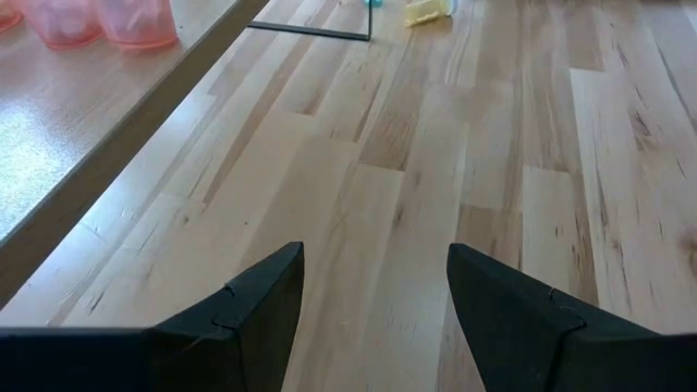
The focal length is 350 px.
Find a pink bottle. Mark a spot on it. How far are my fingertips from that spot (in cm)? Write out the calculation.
Where the fingertips would meet: at (383, 260), depth: about 11.0 cm
Pink bottle: at (136, 21), depth: about 11.8 cm
Ahead = object depth - fingertip depth = 11.8 - 11.0 = 0.8 cm
Right of the fingertips: about -8.3 cm
Down from the fingertips: about -7.9 cm
Total distance = sqrt(ahead^2 + right^2 + down^2) = sqrt(0.8^2 + (-8.3)^2 + (-7.9)^2) = 11.5 cm
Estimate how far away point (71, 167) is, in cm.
8.9
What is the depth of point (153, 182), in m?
0.273
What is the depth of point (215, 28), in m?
0.131
